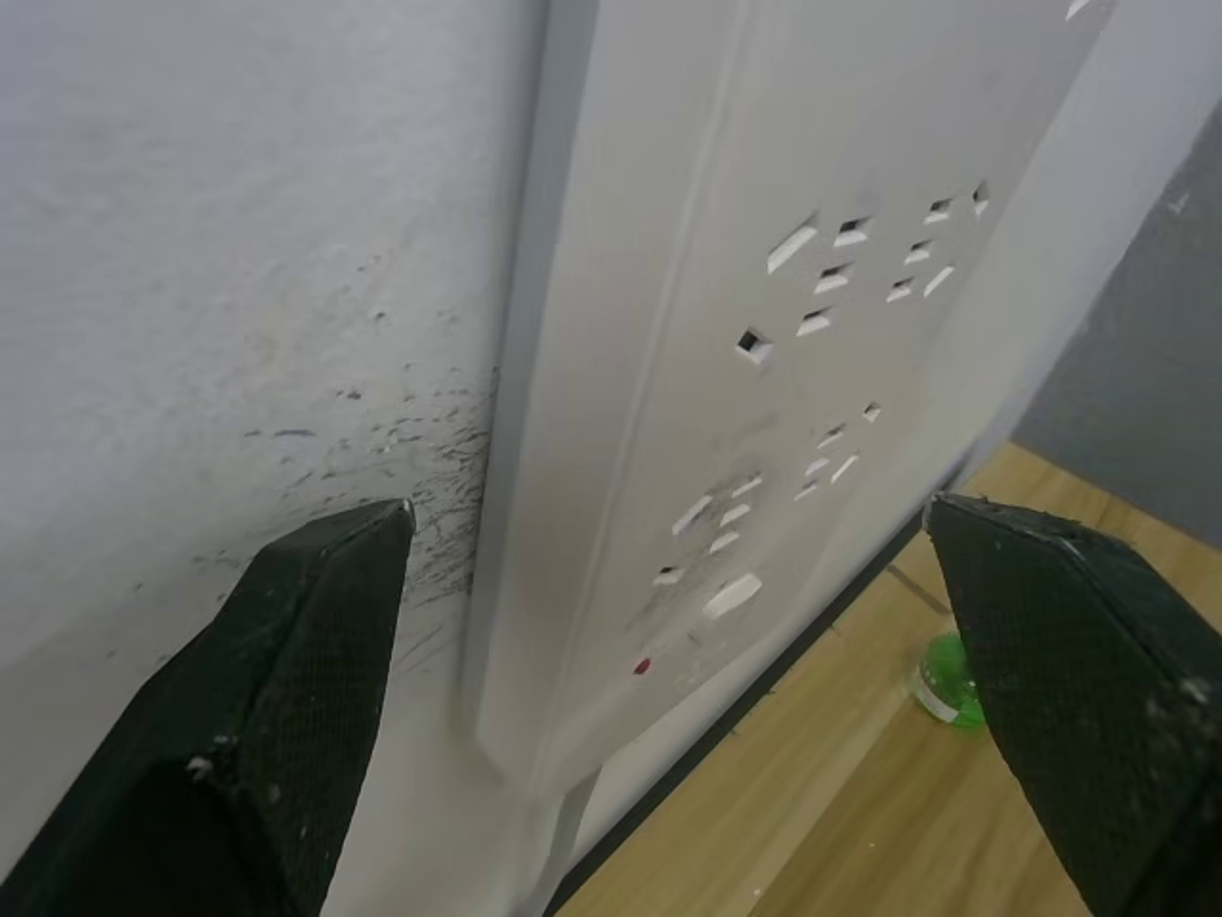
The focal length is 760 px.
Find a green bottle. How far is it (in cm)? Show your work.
Position in the image: (944, 686)
Edges: (929, 642), (955, 725)
Span in pixels = √((955 - 929)² + (725 - 642)²) = 87 px
True span ≈ 4.4 cm
Depth = focal length · true span / span in pixels = 760 · 4.4 / 87 = 38.4 cm
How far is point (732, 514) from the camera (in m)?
0.134
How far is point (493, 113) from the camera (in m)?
0.081
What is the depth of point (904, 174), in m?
0.105
